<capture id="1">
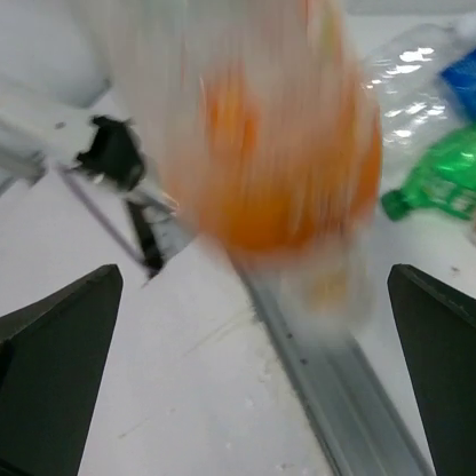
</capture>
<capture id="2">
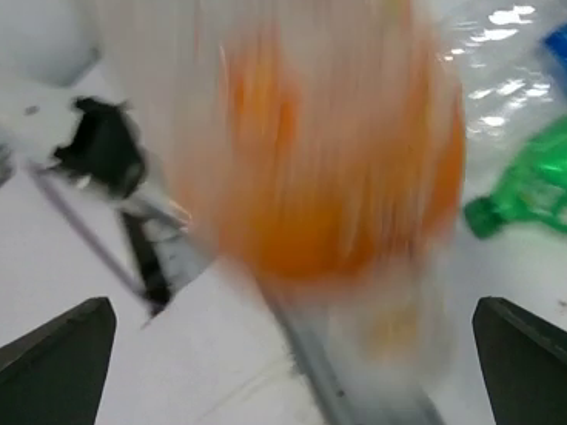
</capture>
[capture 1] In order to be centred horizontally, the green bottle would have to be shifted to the left.
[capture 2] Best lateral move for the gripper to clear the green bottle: left.
